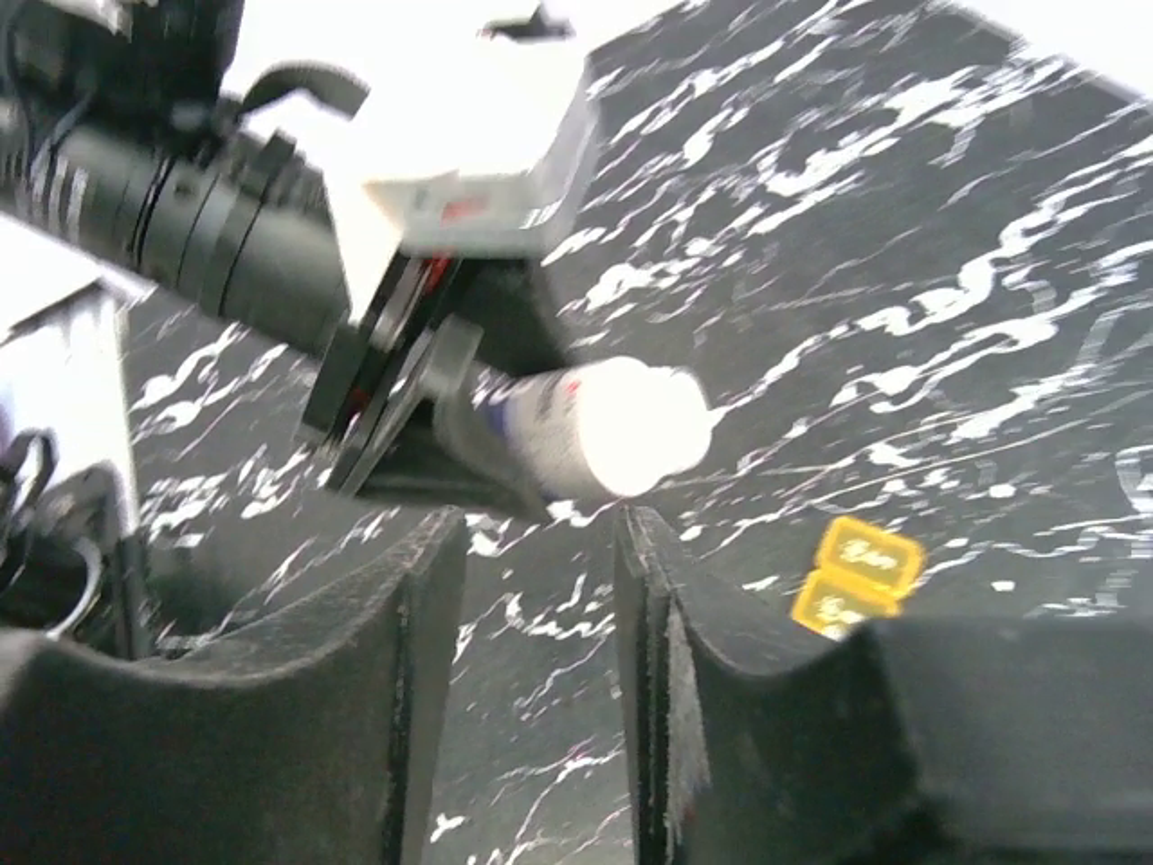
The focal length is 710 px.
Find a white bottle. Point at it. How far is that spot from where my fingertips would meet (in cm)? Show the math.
Where the fingertips would meet: pixel (539, 519), depth ~ 14.9 cm
White bottle: pixel (599, 431), depth ~ 24.1 cm
Forward = object depth - fingertip depth = 24.1 - 14.9 = 9.2 cm
Right of the fingertips ~ 1.5 cm
Down from the fingertips ~ -1.9 cm
Straight-line distance = sqrt(forward**2 + right**2 + down**2) = sqrt(9.2**2 + 1.5**2 + (-1.9)**2) = 9.5 cm
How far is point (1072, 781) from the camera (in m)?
0.030
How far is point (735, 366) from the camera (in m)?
0.419
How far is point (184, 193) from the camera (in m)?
0.191
